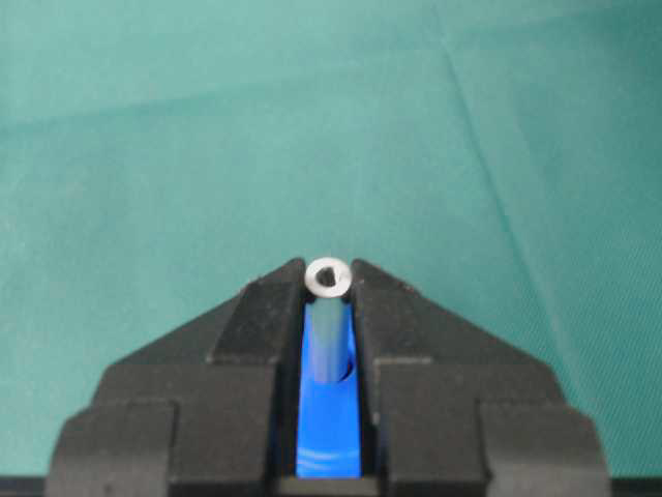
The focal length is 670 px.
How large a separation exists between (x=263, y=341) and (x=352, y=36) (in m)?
0.266

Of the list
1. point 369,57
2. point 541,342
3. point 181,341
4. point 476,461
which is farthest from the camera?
point 369,57

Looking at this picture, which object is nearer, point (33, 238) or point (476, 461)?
point (476, 461)

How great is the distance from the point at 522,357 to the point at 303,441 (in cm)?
11.4

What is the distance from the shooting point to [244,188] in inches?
11.77

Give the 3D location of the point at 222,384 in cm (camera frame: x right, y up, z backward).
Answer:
(-1.4, -1.7, -9.0)

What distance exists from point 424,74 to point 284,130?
7.3 centimetres

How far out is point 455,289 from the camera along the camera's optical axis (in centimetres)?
26.9

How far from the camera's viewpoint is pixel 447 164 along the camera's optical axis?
29.8cm

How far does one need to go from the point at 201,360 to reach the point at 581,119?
0.259m

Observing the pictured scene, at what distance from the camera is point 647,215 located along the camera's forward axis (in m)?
0.279

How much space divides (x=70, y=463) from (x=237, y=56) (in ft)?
0.942

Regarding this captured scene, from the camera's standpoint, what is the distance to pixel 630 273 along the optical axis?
26.7 centimetres

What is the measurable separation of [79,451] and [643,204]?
0.264 meters

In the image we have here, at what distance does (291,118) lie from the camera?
0.316 m

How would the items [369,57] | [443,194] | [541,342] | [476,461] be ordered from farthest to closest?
[369,57], [443,194], [541,342], [476,461]

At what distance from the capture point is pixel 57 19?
1.175ft

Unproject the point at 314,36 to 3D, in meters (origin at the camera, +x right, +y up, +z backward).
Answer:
(-0.006, 0.112, -0.340)

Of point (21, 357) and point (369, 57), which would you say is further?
point (369, 57)

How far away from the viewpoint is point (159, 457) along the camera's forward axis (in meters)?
0.079

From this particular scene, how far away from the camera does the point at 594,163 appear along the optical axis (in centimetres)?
29.3

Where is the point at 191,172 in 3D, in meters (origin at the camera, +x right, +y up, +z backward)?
(-0.061, 0.039, -0.305)

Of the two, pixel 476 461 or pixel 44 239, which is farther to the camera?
pixel 44 239
